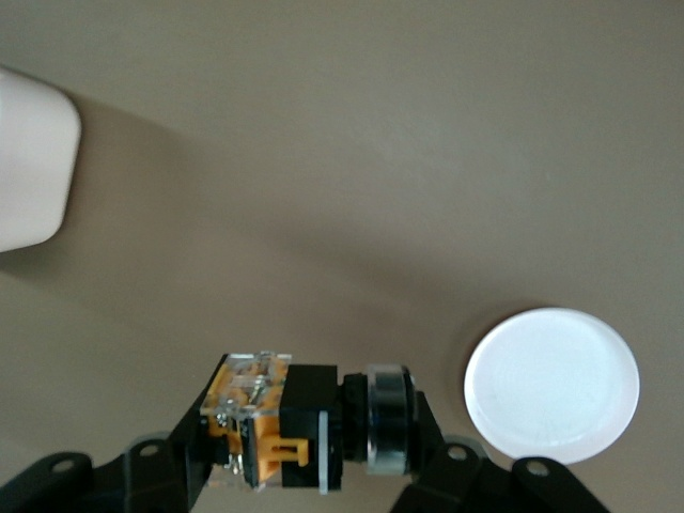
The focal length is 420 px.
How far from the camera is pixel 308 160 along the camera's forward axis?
469 millimetres

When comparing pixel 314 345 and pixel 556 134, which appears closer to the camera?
pixel 556 134

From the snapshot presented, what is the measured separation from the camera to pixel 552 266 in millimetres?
452

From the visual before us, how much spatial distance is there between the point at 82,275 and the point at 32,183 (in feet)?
0.43

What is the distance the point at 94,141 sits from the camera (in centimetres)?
50.0

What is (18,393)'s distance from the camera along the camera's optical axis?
574mm

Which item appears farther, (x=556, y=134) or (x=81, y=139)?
(x=81, y=139)

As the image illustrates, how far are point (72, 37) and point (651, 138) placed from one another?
653mm

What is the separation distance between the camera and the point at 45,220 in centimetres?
48.7

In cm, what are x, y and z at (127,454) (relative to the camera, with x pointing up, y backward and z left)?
(-5.3, -11.0, 5.8)

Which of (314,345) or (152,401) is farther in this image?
(152,401)

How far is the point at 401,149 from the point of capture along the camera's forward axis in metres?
0.45

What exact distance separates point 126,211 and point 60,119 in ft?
0.41

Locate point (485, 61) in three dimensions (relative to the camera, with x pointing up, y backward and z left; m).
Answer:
(0.205, -0.428, -0.147)

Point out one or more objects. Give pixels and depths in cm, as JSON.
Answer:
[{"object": "orange switch", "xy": [280, 424], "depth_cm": 11.9}, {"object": "white plate", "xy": [552, 384], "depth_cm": 47.1}]

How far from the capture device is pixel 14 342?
56.1 centimetres

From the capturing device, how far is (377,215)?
46.8 cm

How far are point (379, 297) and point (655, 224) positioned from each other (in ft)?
0.99
